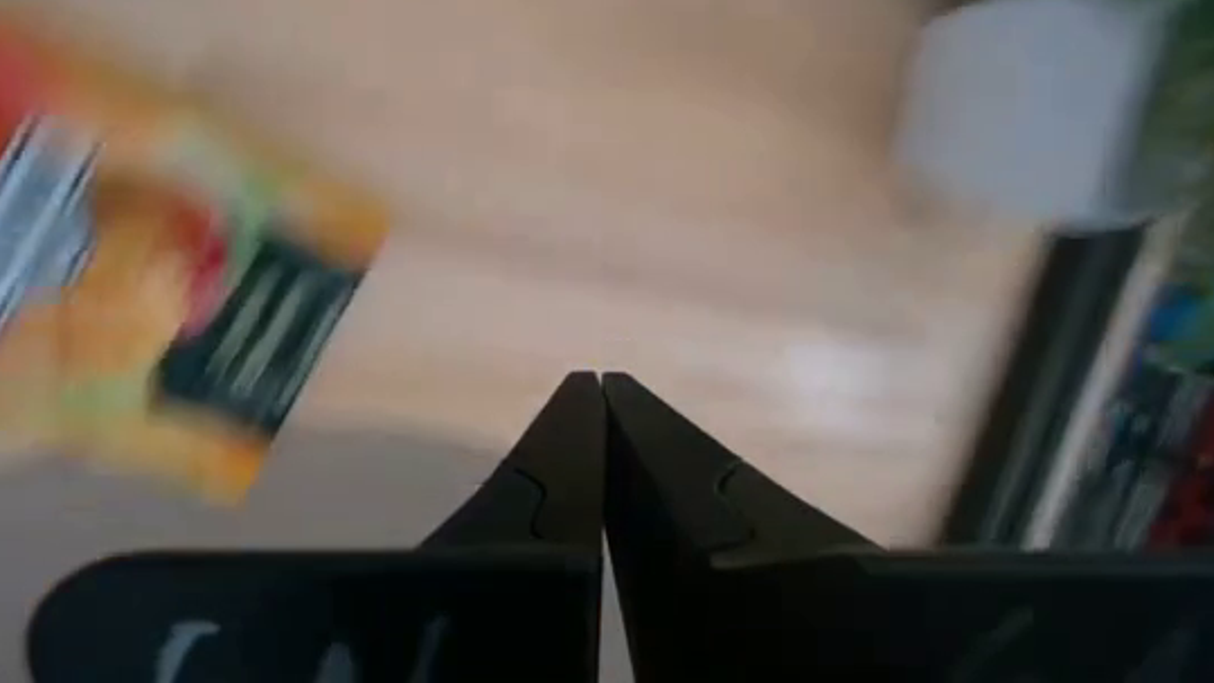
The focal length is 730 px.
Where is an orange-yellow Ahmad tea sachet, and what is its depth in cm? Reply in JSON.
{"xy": [95, 273], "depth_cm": 12.4}
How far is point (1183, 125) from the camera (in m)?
0.182
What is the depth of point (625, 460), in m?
0.080
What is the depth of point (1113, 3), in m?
0.192
